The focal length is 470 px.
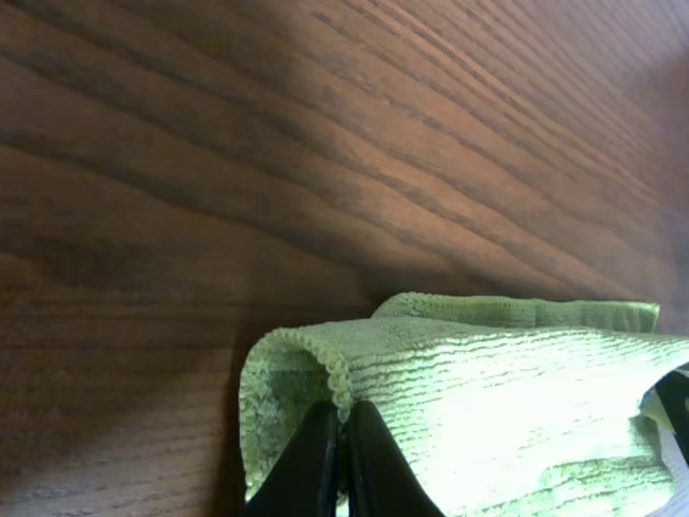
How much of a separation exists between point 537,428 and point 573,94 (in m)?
0.155

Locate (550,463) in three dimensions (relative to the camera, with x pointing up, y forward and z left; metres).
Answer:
(-0.090, 0.204, -0.090)

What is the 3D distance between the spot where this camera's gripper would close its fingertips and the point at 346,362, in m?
0.013

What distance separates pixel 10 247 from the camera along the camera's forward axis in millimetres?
86

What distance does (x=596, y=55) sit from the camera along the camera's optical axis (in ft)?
0.778

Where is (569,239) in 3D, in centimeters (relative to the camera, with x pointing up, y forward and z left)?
(1.0, 22.9, -11.0)

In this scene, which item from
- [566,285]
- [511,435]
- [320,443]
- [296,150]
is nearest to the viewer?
[320,443]

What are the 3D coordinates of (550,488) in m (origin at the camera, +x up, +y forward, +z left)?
(-0.100, 0.201, -0.089)

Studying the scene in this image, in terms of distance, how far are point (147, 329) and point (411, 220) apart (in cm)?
8.9

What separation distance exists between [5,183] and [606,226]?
0.883 ft

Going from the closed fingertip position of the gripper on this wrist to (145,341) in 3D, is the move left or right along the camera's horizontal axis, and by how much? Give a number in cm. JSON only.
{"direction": "left", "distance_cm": 4.2}

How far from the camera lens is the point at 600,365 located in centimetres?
20.9

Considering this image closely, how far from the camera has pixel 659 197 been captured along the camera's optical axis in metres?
0.309

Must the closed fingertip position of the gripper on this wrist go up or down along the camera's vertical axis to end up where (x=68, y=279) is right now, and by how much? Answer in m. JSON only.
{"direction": "up", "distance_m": 0.030}

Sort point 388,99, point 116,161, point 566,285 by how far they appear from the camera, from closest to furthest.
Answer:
point 116,161 → point 388,99 → point 566,285

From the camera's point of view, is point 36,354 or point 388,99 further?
point 388,99

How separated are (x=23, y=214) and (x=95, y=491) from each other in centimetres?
6.0

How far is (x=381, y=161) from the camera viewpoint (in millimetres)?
145

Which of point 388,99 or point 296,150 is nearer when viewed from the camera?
point 296,150

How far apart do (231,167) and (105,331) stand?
0.154 feet

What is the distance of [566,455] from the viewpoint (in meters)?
0.213

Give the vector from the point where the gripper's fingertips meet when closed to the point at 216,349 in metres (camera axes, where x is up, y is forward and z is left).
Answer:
(0.012, 0.019, 0.029)

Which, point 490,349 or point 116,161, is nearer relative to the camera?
point 116,161

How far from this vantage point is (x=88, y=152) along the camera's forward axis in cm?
9.3

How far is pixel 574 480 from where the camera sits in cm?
21.4

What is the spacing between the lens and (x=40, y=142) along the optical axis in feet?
0.289
